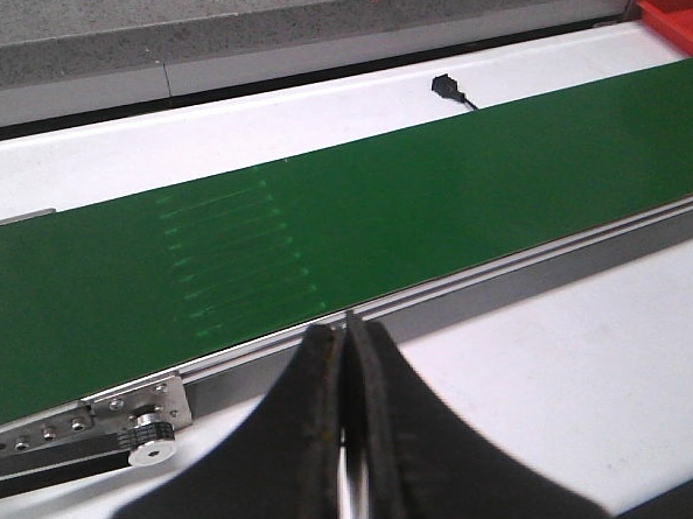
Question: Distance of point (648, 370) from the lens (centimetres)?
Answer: Approx. 42.1 cm.

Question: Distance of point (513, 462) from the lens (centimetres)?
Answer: Approx. 7.0 cm.

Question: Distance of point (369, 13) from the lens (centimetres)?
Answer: Approx. 57.7 cm.

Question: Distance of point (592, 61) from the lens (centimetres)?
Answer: Approx. 67.7 cm.

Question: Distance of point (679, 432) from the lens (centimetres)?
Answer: Approx. 39.3 cm.

